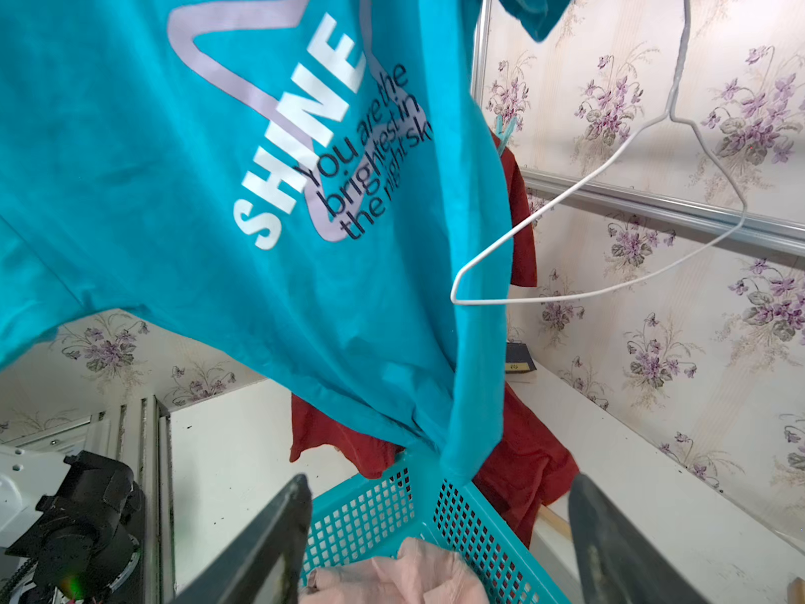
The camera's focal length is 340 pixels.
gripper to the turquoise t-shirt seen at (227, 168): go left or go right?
left
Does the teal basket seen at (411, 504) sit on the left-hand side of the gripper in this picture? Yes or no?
yes
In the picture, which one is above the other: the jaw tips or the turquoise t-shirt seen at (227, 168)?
the turquoise t-shirt seen at (227, 168)
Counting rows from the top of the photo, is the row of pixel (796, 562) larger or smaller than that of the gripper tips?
larger
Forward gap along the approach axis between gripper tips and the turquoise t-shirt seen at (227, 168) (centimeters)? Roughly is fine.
14 centimeters
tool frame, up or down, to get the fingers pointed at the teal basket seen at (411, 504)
down
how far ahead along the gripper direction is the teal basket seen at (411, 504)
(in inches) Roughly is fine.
9 inches
